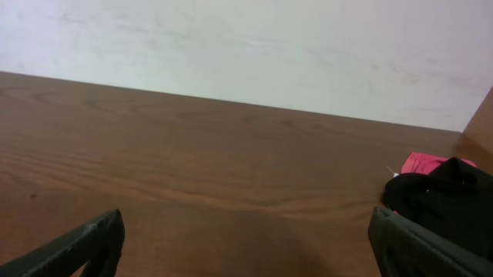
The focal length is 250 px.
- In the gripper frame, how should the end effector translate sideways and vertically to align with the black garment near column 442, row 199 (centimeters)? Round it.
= 26 right; 14 down
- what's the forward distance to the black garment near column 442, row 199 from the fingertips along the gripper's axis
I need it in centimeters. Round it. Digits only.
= 19
